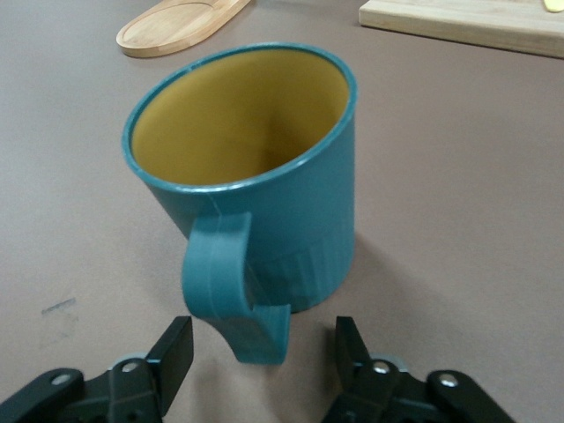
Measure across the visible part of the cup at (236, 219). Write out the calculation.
Actual span ~ 12.3 cm
Endpoints: (233, 354), (240, 47)
Apparent span = sqrt((240 - 233)**2 + (354 - 47)**2) = 307 px
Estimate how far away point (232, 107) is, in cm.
15.6
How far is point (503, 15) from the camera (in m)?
0.283
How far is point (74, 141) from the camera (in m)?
0.310
